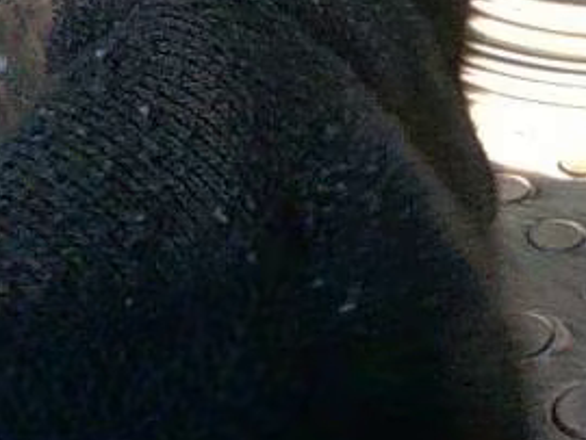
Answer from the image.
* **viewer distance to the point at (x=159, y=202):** 6.6 cm
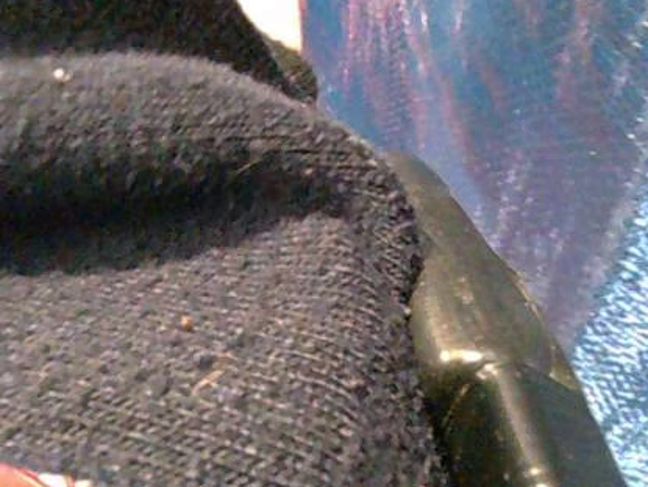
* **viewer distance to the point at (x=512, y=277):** 6.8 cm
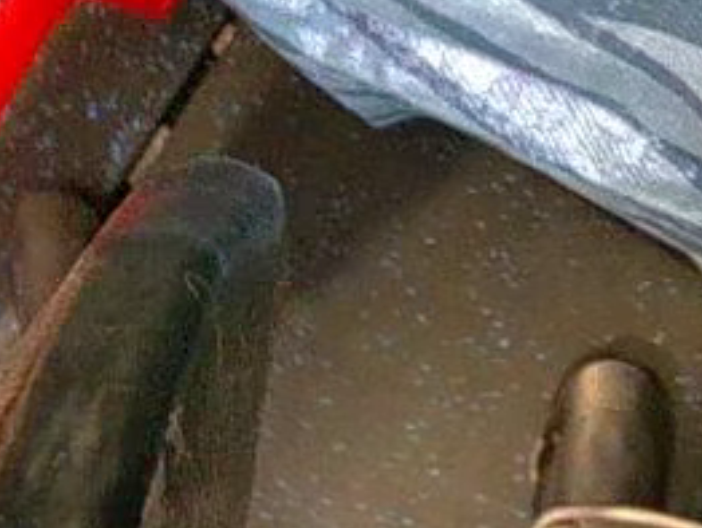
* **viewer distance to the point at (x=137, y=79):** 66.2 cm
